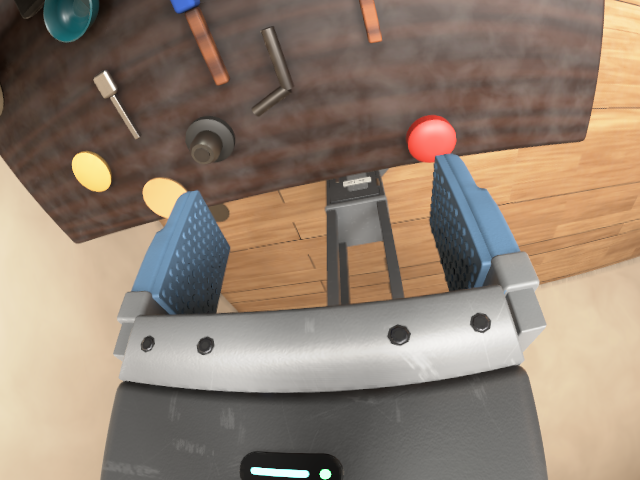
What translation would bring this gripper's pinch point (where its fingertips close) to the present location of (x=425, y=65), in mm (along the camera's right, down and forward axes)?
(130, -200, 200)

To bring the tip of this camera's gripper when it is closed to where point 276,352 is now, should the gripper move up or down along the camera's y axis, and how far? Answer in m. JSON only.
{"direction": "down", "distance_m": 0.038}

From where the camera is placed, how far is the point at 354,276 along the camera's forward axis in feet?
6.12

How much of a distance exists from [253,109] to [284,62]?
0.07 m

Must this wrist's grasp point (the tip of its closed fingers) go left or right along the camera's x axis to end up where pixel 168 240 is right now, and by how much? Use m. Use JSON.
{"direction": "left", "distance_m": 0.054}

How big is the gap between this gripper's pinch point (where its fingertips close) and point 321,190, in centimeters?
126.5

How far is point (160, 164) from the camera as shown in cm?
44.1

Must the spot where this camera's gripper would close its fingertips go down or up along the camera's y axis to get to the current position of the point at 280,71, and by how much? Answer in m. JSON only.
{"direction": "up", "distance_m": 0.182}

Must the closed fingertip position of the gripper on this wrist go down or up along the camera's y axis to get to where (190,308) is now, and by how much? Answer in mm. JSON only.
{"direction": "down", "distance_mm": 39}

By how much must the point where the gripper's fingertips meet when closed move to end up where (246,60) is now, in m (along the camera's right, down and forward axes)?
(-0.088, -0.202, 0.200)

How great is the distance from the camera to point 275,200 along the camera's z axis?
1423mm

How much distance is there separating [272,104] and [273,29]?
96mm

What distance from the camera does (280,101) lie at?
0.37 meters

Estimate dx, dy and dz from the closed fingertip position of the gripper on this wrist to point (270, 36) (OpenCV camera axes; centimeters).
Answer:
(-5.5, -21.1, 16.5)

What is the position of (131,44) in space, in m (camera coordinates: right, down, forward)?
(-0.239, -0.248, 0.296)

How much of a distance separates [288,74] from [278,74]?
0.01m

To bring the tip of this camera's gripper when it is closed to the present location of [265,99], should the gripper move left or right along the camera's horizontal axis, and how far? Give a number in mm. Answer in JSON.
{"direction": "left", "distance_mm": 67}

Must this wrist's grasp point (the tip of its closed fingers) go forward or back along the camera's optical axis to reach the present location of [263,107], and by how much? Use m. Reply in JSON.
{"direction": "forward", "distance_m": 0.234}

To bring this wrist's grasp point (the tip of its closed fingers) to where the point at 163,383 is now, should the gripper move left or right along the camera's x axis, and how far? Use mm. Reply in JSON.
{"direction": "left", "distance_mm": 36}

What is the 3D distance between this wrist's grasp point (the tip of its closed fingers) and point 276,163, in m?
0.34
